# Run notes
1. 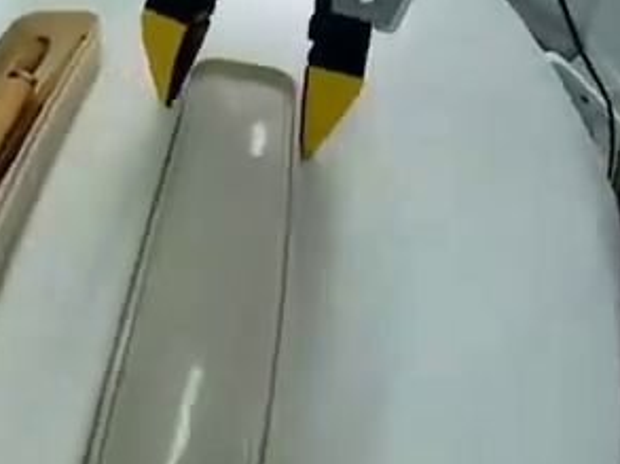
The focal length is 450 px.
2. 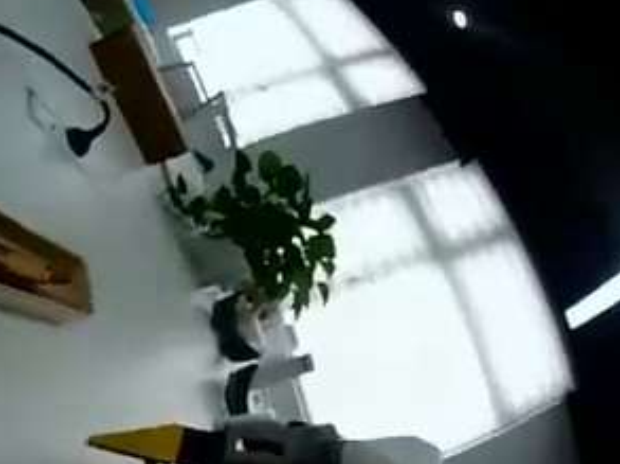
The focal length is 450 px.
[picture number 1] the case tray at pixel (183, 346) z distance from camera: 133mm
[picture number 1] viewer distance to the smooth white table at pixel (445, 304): 176mm
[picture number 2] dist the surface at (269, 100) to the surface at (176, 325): 2933mm
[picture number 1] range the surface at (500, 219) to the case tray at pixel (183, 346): 168mm
